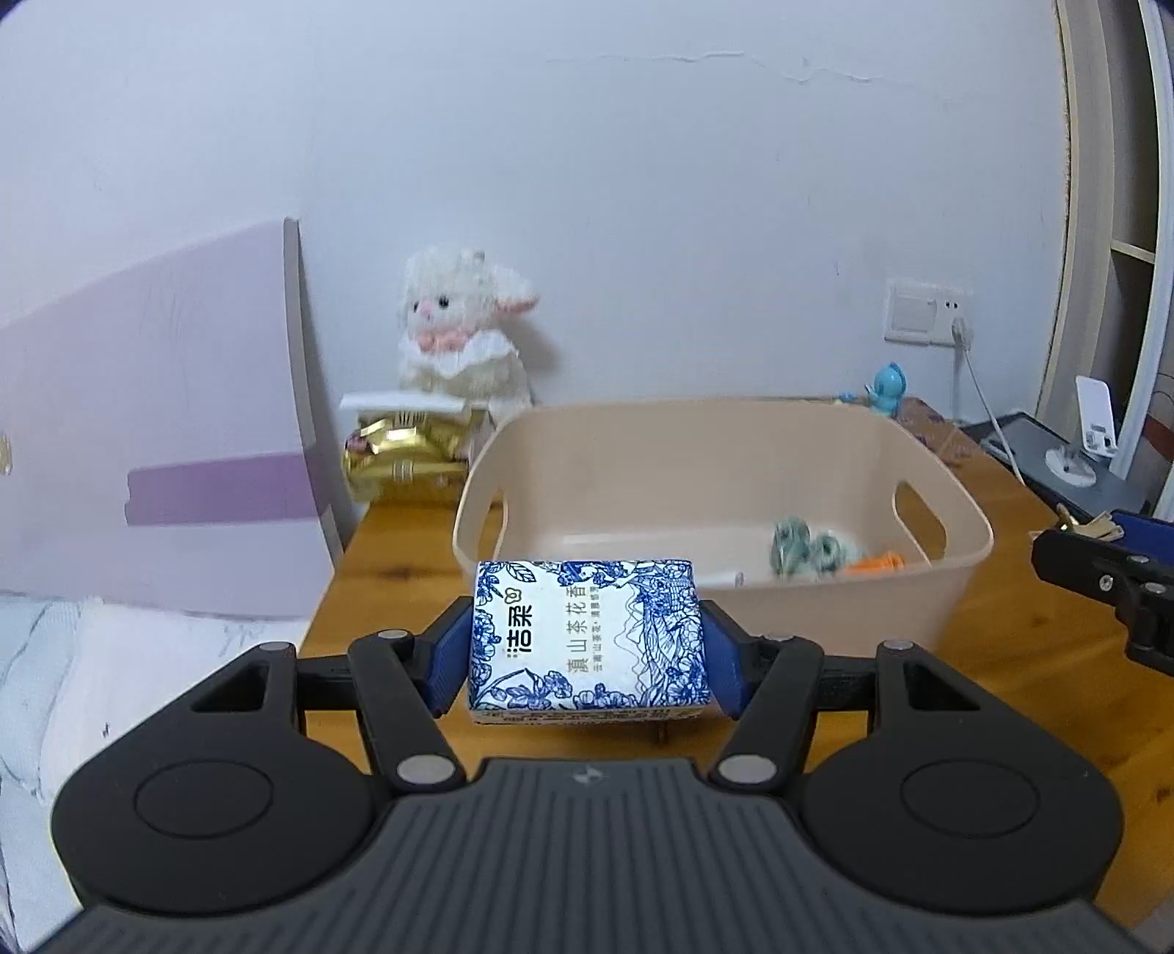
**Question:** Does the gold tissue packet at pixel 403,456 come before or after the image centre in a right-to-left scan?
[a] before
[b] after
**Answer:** b

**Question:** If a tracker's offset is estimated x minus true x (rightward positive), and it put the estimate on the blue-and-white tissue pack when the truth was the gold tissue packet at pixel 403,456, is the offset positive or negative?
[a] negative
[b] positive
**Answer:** b

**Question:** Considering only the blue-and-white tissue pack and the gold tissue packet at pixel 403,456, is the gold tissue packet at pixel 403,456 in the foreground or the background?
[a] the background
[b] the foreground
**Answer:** a

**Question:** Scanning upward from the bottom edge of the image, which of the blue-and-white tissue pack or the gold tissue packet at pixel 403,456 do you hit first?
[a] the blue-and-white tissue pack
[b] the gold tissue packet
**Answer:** a

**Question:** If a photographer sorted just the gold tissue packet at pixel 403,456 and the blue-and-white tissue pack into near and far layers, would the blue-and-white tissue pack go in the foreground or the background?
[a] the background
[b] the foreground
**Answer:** b

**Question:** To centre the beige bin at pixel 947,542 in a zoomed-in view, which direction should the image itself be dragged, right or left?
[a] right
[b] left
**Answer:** b

